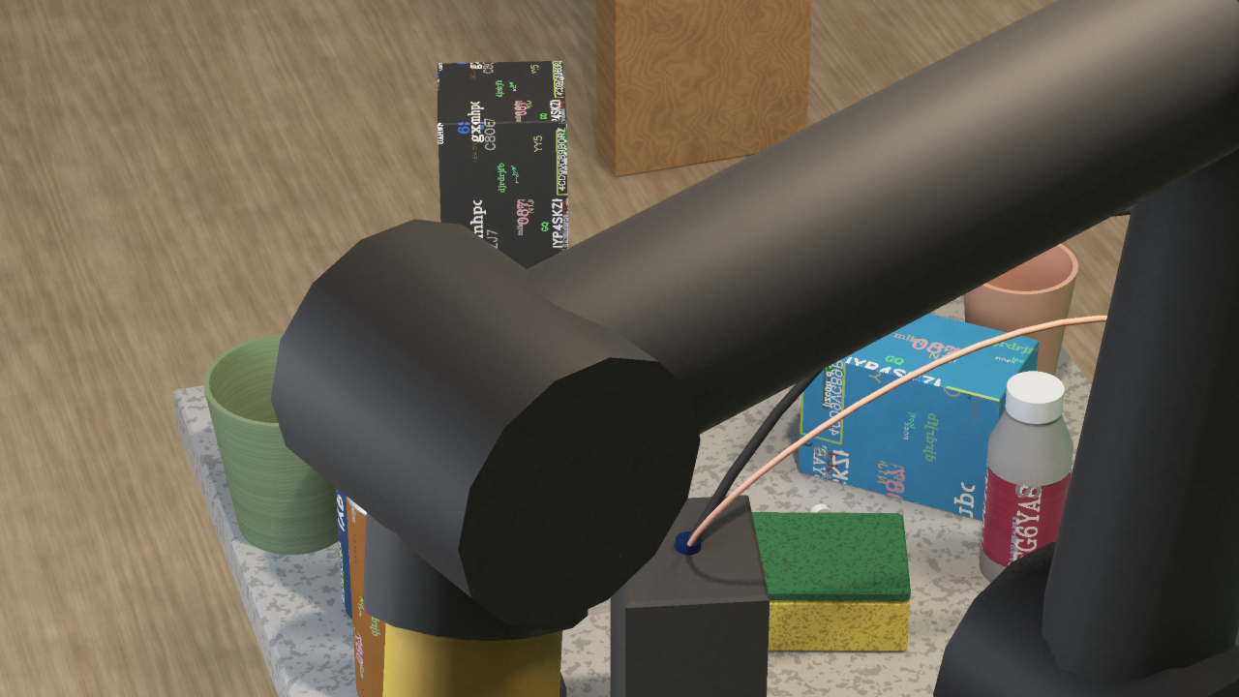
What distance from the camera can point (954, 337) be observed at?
1892 millimetres

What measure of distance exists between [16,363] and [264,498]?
4.567 feet

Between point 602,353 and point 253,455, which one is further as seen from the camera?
point 253,455

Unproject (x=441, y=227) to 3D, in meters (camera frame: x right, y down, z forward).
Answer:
(-0.065, -0.044, 1.243)

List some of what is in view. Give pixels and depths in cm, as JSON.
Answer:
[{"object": "sponge", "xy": [835, 580], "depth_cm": 177.8}]

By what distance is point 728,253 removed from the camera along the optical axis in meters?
1.213

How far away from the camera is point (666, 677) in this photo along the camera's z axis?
1623 mm

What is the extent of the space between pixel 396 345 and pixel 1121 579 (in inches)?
14.15

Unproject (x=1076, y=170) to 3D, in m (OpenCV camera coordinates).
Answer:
(0.167, -0.065, 1.248)

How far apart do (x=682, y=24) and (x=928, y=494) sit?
5.066ft

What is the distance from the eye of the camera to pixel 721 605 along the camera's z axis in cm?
160.2

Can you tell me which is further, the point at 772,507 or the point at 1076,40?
the point at 772,507

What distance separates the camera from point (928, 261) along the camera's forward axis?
123.4 centimetres

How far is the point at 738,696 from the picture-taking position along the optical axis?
1.634m

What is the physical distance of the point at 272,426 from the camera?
1.798 meters

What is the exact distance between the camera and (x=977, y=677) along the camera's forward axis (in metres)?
1.450

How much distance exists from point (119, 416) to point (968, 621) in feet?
5.752

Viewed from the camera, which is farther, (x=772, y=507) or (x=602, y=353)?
(x=772, y=507)
